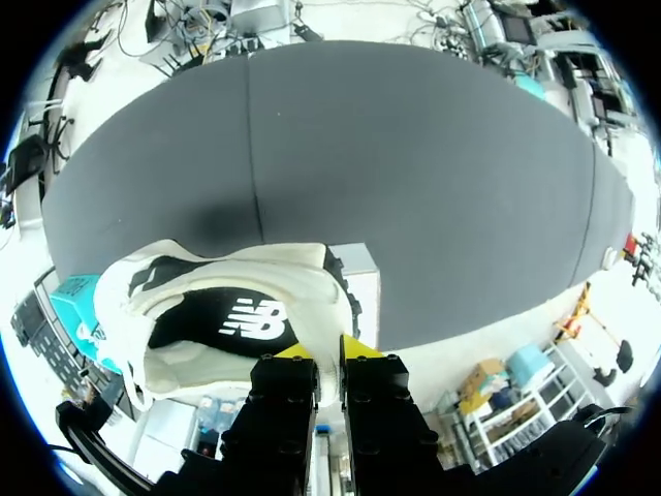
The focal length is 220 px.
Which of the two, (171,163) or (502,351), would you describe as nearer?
(171,163)

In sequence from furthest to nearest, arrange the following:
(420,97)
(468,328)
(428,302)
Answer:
(468,328), (428,302), (420,97)

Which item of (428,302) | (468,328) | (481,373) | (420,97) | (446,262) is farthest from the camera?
(481,373)

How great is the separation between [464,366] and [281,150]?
2.612 m

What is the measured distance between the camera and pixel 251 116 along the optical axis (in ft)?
0.940

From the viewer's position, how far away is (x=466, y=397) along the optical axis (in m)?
1.871

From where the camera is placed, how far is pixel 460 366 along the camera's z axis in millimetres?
1844

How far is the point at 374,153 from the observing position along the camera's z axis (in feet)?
1.060

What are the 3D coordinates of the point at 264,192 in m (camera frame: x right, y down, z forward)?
(-0.110, -0.101, 0.341)

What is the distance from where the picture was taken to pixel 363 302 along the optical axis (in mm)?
317

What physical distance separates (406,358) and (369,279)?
5.674 feet

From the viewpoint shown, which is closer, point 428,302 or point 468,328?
point 428,302

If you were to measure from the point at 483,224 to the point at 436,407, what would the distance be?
3178 millimetres

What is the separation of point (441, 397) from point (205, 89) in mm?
3329

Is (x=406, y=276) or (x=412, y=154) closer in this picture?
(x=412, y=154)

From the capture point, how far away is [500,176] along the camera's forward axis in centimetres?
33.8

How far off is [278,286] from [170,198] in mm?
378

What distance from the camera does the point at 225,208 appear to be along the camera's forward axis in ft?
1.138

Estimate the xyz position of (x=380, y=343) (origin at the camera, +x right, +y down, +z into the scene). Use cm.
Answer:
(12.1, 22.1, 49.5)

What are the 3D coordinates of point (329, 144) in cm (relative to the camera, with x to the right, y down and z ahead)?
(-0.2, -17.3, 31.5)

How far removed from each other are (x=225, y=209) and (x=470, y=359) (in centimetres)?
255.4

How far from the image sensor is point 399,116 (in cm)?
29.7

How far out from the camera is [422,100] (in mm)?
283
